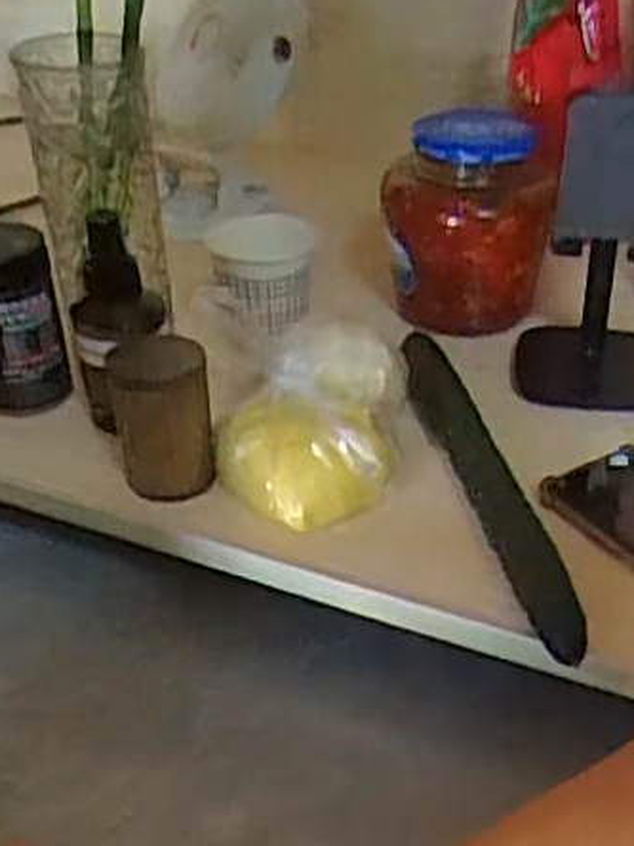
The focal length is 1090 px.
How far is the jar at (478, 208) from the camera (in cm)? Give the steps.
Edge pixels: (467, 107), (467, 337)
True size ≈ 16.1 cm
Size in pixels = 337 - 107 = 230 px
Depth = focal length · true size / size in pixels = 1090 · 16.1 / 230 = 76.3 cm
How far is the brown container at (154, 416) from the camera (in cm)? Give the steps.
Edge pixels: (154, 333), (169, 502)
True size ≈ 9.8 cm
Size in pixels = √((169 - 154)² + (502 - 333)²) = 170 px
Depth = focal length · true size / size in pixels = 1090 · 9.8 / 170 = 62.8 cm
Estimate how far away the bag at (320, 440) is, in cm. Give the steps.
Edge pixels: (310, 322), (308, 531)
True size ≈ 12.0 cm
Size in pixels = √((310 - 308)² + (531 - 322)²) = 209 px
Depth = focal length · true size / size in pixels = 1090 · 12.0 / 209 = 62.6 cm
